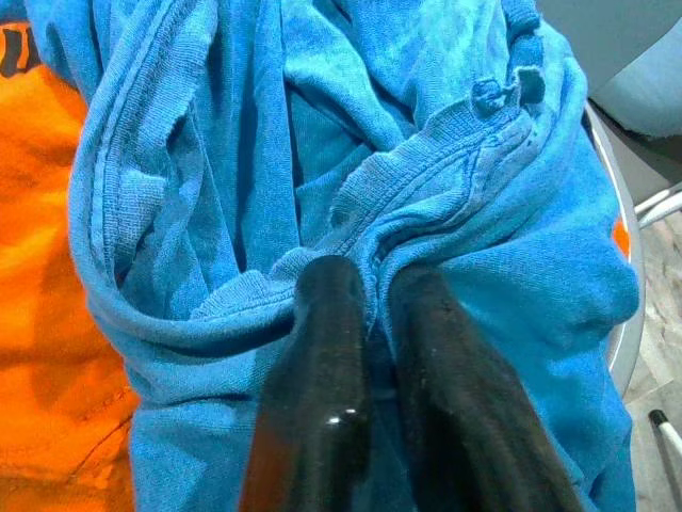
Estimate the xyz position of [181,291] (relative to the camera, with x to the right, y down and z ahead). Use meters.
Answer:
(-0.042, 0.009, 0.114)

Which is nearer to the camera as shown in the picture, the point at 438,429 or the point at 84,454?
the point at 438,429

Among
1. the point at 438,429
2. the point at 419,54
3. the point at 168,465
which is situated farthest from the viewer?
the point at 419,54

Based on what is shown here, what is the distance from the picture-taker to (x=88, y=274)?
10.1cm

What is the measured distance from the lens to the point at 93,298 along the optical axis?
0.100 meters

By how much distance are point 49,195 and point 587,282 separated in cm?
15.7

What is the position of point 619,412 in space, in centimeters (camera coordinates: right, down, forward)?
(7.9, 4.4, 12.2)

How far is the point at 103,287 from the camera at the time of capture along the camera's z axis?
0.101 meters

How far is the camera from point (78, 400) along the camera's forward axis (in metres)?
0.120

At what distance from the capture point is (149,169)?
11.2 centimetres

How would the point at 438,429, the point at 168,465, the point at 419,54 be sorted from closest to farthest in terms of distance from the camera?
the point at 438,429 → the point at 168,465 → the point at 419,54

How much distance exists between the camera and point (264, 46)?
13.1 centimetres

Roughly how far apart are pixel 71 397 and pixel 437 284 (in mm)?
105

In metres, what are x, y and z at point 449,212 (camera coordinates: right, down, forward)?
(0.026, -0.011, 0.104)

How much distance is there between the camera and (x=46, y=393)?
0.118 metres

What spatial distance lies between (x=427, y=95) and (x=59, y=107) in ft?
0.355

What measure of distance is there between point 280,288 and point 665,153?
675mm

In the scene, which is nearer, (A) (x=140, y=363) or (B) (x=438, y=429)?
(B) (x=438, y=429)

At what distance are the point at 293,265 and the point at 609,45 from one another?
302mm

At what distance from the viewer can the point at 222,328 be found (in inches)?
4.06

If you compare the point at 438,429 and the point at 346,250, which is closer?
the point at 438,429

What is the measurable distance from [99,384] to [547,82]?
0.160 m

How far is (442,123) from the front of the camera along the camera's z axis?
109 millimetres
